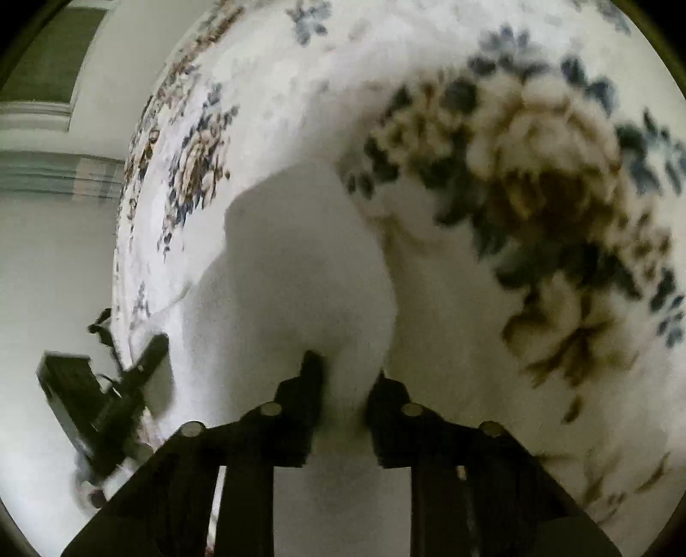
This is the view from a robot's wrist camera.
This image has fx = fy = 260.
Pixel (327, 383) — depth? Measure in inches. 4.1 in
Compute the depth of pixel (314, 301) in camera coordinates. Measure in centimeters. 11.7 cm
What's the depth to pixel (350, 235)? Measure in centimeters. 11.1 cm
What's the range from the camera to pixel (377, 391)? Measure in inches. 3.4 in
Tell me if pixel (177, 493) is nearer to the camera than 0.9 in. no
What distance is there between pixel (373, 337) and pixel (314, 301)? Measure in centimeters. 3.1 cm
